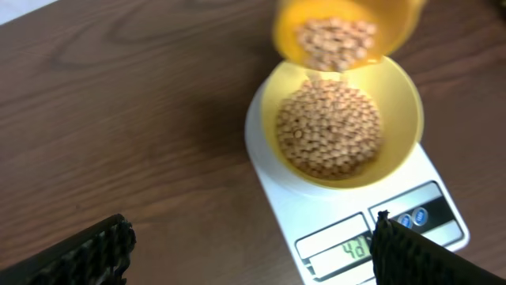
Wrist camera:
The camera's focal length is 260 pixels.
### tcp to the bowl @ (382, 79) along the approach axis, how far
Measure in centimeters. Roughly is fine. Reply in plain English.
Ignoring sideways offset, the bowl @ (382, 79) is ahead of the fingertips along the gripper's axis by 14 cm.

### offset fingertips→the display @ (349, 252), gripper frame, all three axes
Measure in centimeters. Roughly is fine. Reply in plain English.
For the tool tip to get to the display @ (349, 252), move it 8 cm to the right, 12 cm down and 9 cm forward.

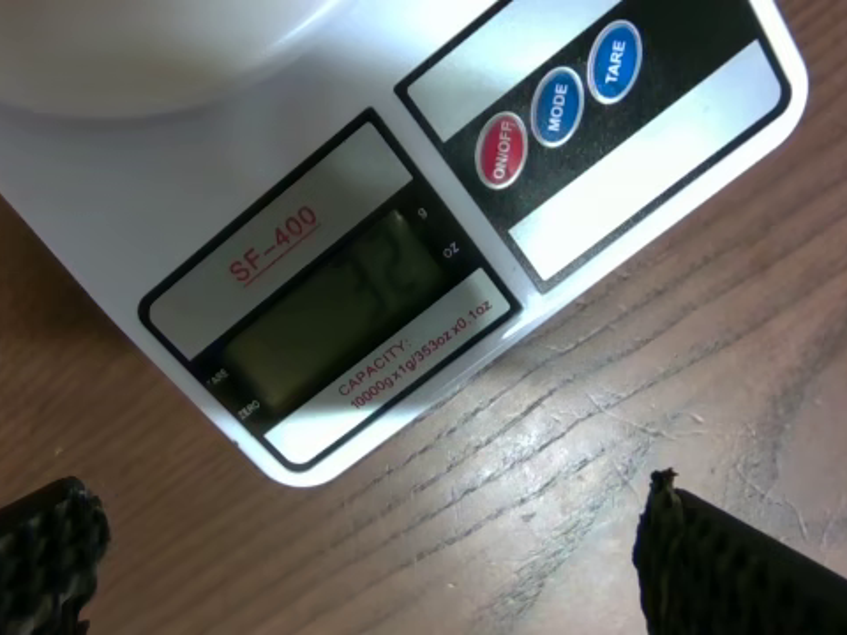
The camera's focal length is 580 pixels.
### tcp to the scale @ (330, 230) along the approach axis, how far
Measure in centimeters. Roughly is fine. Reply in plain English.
Ignoring sideways offset, the scale @ (330, 230) is ahead of the fingertips along the gripper's axis by 5 cm.

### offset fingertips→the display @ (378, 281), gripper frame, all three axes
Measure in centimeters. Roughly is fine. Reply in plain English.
For the tool tip to get to the display @ (378, 281), move it 0 cm to the right, 2 cm up and 5 cm forward.

